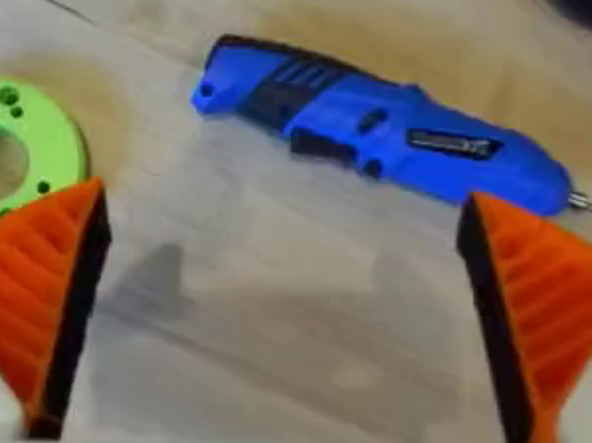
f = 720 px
- direct distance point 420,171–the screwdriver at 377,147 (metres): 0.026
- distance point 470,428 to point 478,72 (metres): 0.201
- measured depth of point 478,72 (metres): 0.424
